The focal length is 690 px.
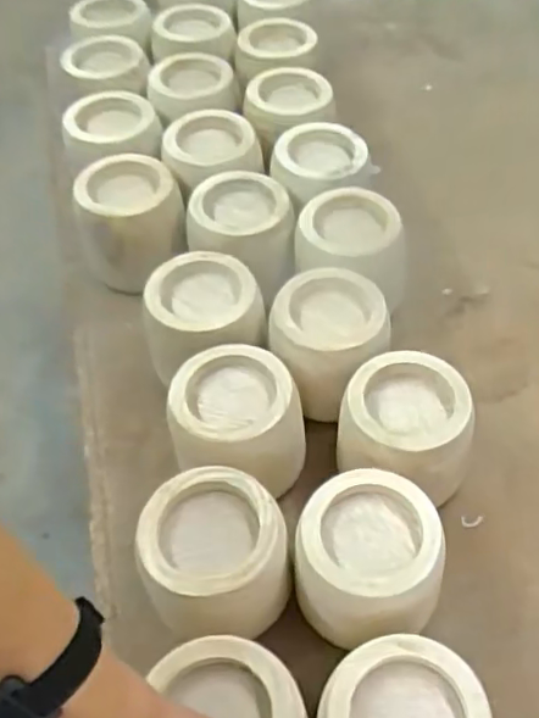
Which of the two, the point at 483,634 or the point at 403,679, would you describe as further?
the point at 483,634

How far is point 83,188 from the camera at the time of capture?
84.2 cm

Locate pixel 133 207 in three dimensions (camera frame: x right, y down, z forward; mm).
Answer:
(-156, -175, 844)

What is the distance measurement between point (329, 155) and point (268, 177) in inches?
3.58

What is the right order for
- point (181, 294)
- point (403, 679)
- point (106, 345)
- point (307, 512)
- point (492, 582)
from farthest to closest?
point (106, 345)
point (181, 294)
point (492, 582)
point (307, 512)
point (403, 679)

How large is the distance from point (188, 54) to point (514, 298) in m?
0.585

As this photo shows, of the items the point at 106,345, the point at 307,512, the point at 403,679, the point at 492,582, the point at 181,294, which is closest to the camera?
the point at 403,679

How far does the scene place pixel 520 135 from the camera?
1125 mm

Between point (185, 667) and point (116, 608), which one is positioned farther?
point (116, 608)

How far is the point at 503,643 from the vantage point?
2.057 feet

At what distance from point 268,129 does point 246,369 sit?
1.341 feet

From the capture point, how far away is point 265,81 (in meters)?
0.967

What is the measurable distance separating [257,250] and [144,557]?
392mm

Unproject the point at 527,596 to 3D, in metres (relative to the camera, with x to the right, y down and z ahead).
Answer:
(0.256, 0.236, 0.650)

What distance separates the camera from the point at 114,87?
0.983 metres

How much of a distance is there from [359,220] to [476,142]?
16.50 inches

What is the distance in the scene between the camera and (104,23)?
3.639ft

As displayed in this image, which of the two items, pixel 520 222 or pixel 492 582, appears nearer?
pixel 492 582

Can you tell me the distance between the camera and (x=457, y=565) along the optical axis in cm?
67.4

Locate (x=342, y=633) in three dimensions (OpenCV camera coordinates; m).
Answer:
(0.064, 0.238, 0.579)

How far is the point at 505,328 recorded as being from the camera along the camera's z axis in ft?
2.783

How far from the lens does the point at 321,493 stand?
610mm

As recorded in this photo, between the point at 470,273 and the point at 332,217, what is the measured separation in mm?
212
